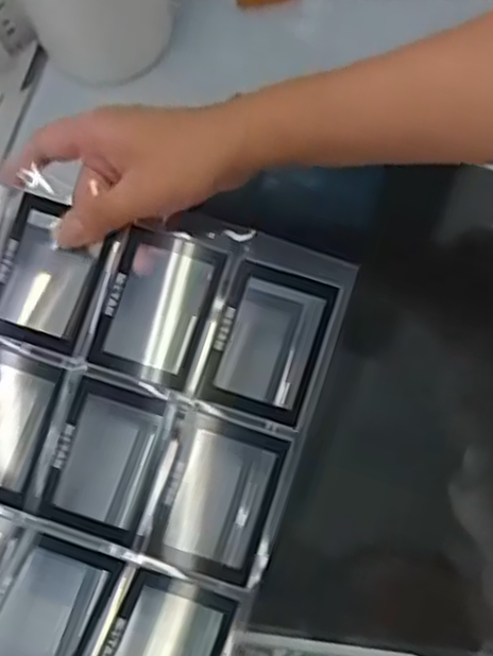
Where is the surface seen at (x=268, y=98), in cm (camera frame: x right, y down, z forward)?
(1.2, -12.2, 43.7)

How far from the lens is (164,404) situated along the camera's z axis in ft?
1.526

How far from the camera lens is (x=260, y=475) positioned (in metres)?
0.495

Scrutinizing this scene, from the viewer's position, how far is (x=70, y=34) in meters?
0.564

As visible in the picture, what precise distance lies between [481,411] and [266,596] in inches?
12.69

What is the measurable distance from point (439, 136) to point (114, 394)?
0.228 metres

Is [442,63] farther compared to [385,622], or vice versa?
[385,622]

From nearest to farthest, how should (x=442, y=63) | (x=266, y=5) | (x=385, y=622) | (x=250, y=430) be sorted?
1. (x=442, y=63)
2. (x=250, y=430)
3. (x=266, y=5)
4. (x=385, y=622)

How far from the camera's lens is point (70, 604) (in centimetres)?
47.7

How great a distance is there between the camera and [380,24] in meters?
0.608

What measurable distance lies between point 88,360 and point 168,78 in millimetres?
262

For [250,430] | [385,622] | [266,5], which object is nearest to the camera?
[250,430]

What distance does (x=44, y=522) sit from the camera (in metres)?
0.466

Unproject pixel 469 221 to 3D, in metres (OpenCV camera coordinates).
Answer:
(0.180, -0.086, 0.655)

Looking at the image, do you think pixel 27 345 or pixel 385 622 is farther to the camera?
pixel 385 622

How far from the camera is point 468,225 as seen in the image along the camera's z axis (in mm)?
657

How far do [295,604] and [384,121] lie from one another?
601mm

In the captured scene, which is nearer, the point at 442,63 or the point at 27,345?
the point at 442,63

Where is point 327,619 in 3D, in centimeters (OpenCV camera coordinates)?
(8.8, 31.4, 86.3)

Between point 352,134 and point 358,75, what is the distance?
3.0 centimetres

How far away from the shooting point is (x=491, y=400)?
0.705m

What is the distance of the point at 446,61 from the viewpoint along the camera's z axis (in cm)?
39.8

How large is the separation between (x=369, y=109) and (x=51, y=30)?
0.858 feet
